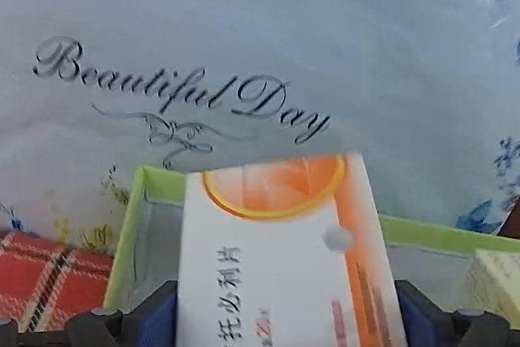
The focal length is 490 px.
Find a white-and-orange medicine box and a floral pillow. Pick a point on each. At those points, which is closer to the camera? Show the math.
White-and-orange medicine box: at (289, 285), depth ≈ 13.2 cm
Floral pillow: at (197, 23), depth ≈ 24.3 cm
Compare the depths: 13.2 < 24.3
Closer to the camera: white-and-orange medicine box
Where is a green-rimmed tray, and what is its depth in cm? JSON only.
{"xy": [138, 226], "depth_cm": 23.5}
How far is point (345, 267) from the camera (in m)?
0.14
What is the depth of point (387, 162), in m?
0.30
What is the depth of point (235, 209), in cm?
14.7
